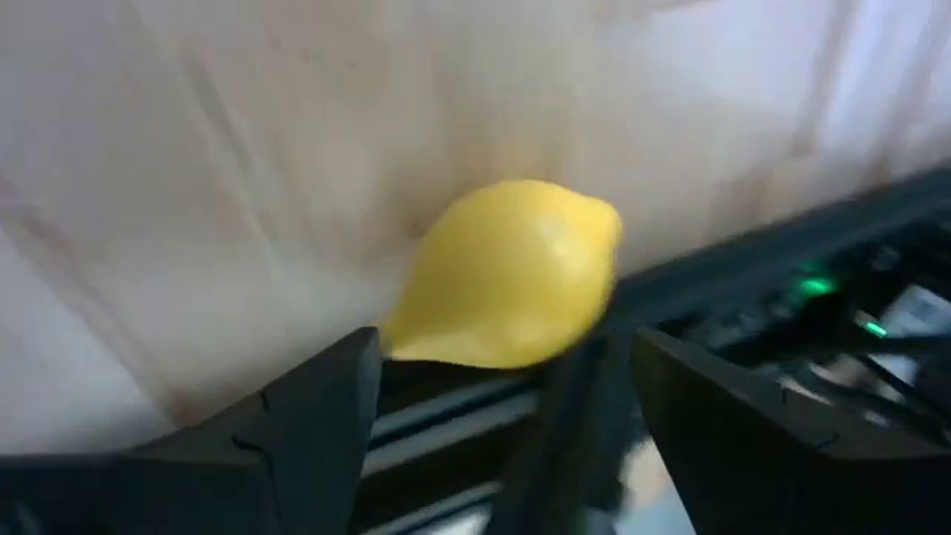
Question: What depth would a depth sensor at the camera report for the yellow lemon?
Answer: 10.9 cm

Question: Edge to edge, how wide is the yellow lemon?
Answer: 5.1 cm

